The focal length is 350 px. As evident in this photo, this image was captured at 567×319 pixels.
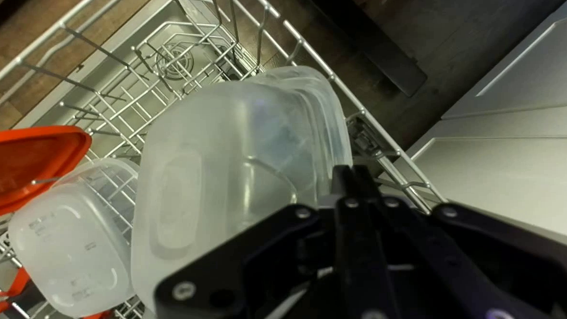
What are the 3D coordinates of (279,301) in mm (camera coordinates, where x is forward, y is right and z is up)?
(113, -1, -45)

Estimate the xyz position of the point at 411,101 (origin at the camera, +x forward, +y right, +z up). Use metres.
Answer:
(1.012, 0.369, 0.169)

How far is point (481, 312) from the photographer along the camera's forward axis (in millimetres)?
70

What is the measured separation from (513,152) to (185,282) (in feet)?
1.961

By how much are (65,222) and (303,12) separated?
2.723ft

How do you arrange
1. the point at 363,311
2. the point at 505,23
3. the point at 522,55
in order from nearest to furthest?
the point at 363,311
the point at 522,55
the point at 505,23

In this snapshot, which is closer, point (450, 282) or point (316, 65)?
point (450, 282)

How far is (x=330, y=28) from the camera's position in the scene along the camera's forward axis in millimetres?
992

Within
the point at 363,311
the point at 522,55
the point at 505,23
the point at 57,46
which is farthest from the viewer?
the point at 505,23

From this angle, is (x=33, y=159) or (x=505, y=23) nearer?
(x=33, y=159)

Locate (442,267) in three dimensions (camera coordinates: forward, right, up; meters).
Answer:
(0.087, 0.040, -0.027)

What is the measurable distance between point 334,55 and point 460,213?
94.0cm

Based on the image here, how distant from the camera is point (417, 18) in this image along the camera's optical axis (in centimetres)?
98.7

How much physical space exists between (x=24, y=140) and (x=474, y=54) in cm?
107.0

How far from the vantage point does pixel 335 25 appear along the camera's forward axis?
3.092 ft

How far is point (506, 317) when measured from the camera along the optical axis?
2.70 inches

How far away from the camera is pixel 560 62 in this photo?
2.228ft

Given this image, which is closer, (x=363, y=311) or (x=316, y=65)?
(x=363, y=311)

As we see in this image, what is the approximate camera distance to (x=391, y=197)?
13.2cm

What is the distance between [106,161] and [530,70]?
83.8 centimetres

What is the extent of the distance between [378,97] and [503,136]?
439 millimetres

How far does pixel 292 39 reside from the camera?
0.991 metres

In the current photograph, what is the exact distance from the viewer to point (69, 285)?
38.3cm
